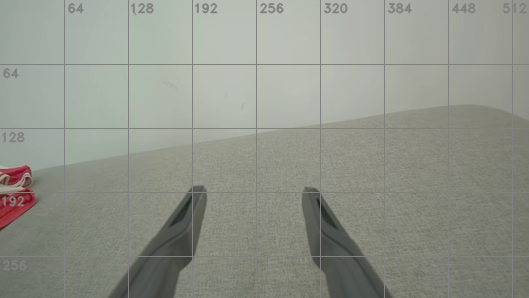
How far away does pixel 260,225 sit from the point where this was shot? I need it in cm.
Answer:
22.1 cm
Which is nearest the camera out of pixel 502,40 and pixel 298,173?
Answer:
pixel 298,173
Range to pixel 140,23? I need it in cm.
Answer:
52.0 cm
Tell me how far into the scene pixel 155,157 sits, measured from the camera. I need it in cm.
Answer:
39.9 cm
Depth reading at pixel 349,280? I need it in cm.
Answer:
6.7 cm
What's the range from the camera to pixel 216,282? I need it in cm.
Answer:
18.1 cm
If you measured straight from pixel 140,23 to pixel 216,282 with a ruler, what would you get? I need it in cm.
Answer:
55.1 cm
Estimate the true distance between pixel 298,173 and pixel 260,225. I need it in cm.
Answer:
8.7 cm
